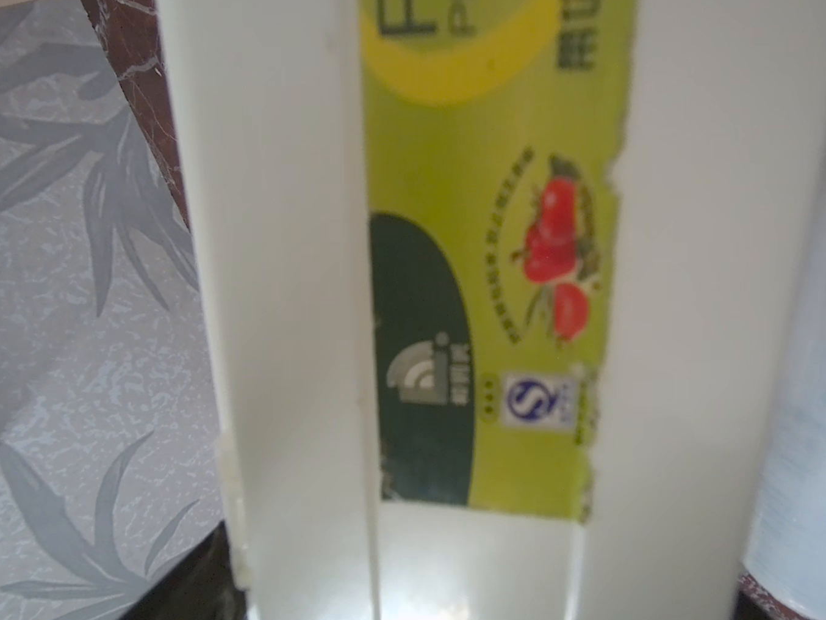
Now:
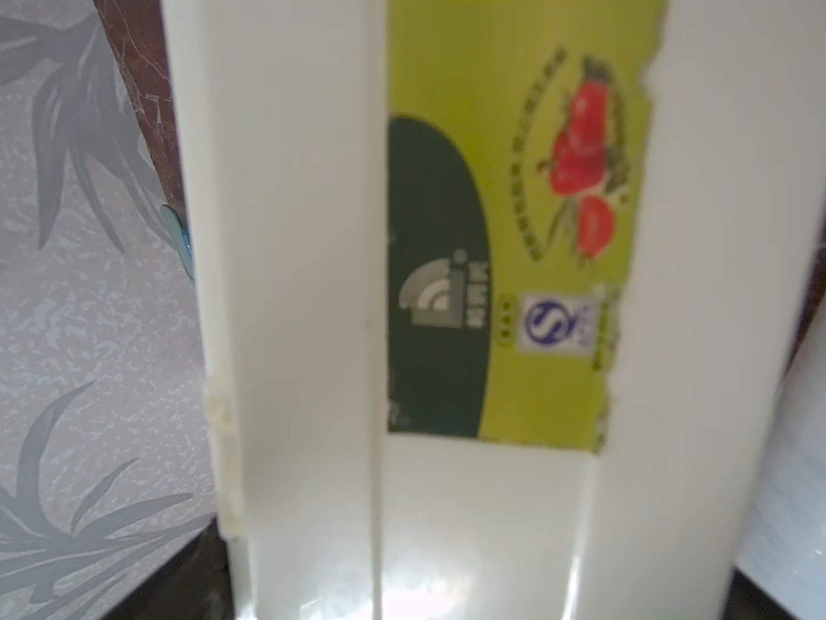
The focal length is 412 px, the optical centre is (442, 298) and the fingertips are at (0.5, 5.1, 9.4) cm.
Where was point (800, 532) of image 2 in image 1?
[790, 479]
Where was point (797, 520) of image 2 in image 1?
[785, 467]
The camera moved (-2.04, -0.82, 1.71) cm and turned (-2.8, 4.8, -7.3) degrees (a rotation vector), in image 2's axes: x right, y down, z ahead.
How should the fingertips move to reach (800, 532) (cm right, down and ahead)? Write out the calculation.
Match in image 1: (790, 479)
Lens distortion: small
Corrected for the turn = (790, 479) rotated by (2.8, -4.8, 7.3) degrees = (706, 482)
Parallax in x = 706 - 800 = -94 px
Pixels from centre = 706 - 442 = 264 px
Depth = (focal length * move right - pixels from centre * move ahead) / parallax = (412 * (-2.04) - 264 * 1.71) / (-94) = (-840.48 - 451.44) / (-94) = -1291.92 / (-94) = 13.7 cm
Right of the camera ≈ 11.9 cm
Down from the camera ≈ 7.3 cm
Offset = (right, down, depth) - fingertips = (11.9, 7.3, 13.7) - (0.5, 5.1, 9.4) = (11.4, 2.2, 4.3) cm
Is that point where the fingertips would close? no
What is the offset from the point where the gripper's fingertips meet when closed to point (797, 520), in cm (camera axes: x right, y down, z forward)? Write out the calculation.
Match in image 1: (785, 467)
Lens distortion: small
Corrected for the turn = (785, 467) rotated by (2.8, -4.8, 7.3) degrees = (704, 471)
Parallax in x = 704 - 797 = -93 px
Pixels from centre = 704 - 442 = 262 px
Depth = (focal length * move right - pixels from centre * move ahead) / parallax = (412 * (-2.04) - 262 * 1.71) / (-93) = (-840.48 - 448.02) / (-93) = -1288.5 / (-93) = 13.9 cm
Right of the camera ≈ 12.0 cm
Down from the camera ≈ 7.0 cm
Offset = (right, down, depth) - fingertips = (12.0, 7.0, 13.9) - (0.5, 5.1, 9.4) = (11.5, 1.9, 4.5) cm
Is that point where the fingertips would close? no
